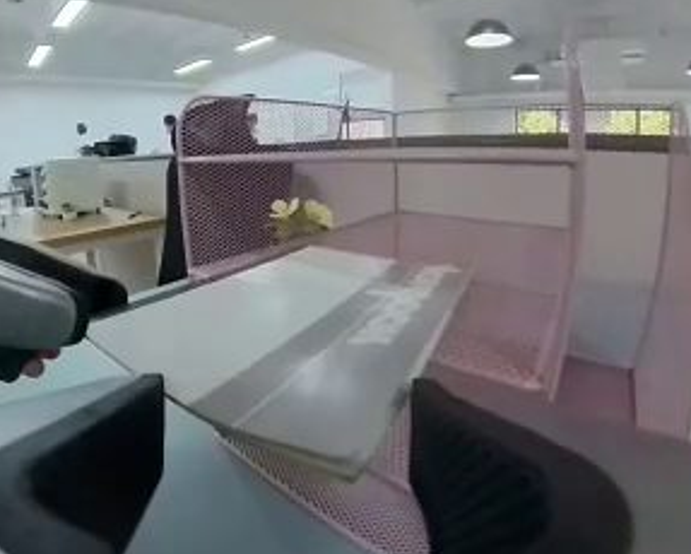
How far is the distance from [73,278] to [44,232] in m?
1.32

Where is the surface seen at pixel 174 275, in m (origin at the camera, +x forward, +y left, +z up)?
(1.006, 0.502, -0.009)

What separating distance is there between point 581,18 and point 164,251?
5.60 m

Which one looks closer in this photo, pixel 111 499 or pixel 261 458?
pixel 111 499

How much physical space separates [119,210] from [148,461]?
1722 millimetres

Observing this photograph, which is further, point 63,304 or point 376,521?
point 376,521

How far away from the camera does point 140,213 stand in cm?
139.9

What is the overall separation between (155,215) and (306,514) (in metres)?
1.42

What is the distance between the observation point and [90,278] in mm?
161

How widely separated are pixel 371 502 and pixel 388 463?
0.125 feet

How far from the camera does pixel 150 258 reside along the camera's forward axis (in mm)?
1383

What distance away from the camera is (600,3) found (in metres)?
3.49

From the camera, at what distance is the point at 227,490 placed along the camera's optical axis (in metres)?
0.26

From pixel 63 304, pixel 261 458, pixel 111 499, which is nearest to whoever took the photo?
pixel 111 499

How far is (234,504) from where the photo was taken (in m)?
0.25

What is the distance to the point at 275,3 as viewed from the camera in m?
2.74

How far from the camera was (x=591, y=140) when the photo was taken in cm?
56.8

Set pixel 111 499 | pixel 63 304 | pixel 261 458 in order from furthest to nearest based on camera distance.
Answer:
pixel 261 458 > pixel 63 304 > pixel 111 499

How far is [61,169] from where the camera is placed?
1.22 meters

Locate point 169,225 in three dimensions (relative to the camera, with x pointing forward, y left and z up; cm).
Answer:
(101.6, 53.4, 14.6)

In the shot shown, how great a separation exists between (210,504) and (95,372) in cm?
23.2

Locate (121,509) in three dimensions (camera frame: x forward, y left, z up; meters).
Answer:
(0.066, 0.046, -0.053)
